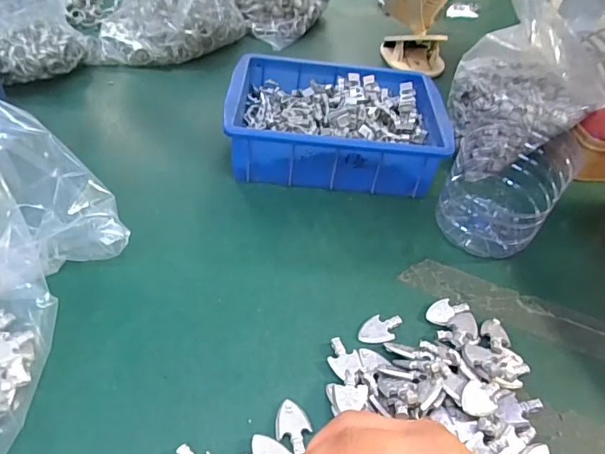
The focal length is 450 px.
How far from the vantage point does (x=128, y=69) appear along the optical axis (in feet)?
2.153

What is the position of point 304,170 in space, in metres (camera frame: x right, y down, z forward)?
(0.002, -0.062, 0.490)

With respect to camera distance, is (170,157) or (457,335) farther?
(170,157)

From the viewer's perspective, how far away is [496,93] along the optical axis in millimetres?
522

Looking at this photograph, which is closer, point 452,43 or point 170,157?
point 170,157

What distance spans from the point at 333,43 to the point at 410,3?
0.602 feet

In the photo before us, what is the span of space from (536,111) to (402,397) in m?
0.386

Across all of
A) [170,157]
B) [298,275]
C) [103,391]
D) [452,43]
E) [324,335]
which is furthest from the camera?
[452,43]

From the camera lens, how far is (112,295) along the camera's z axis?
0.382m

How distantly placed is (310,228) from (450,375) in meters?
0.196

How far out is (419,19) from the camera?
0.677 m

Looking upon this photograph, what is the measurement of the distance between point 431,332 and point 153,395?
0.230m

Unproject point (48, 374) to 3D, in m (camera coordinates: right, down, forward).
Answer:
(-0.183, 0.106, 0.323)

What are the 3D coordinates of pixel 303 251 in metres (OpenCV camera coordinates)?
(0.001, 0.024, 0.438)

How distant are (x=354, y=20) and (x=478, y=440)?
2.562 ft

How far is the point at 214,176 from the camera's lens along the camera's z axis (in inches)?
19.95

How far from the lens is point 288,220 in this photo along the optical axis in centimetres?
46.5

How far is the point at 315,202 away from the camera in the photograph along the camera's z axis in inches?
19.31

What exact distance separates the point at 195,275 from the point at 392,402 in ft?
0.659

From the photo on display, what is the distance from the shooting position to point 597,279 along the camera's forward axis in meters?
0.448

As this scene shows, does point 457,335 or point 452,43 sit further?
point 452,43

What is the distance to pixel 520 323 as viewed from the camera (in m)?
0.402

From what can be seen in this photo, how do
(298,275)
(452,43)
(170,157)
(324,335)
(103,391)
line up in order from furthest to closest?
(452,43) > (170,157) > (298,275) > (324,335) > (103,391)
